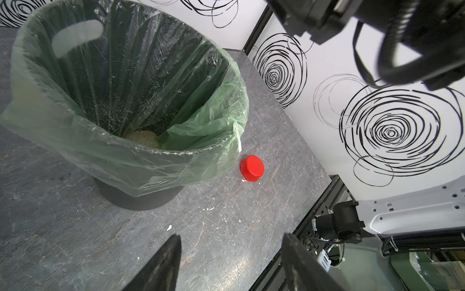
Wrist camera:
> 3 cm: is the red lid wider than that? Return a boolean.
True
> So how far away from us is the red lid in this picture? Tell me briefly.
Somewhere near 46.6 cm.
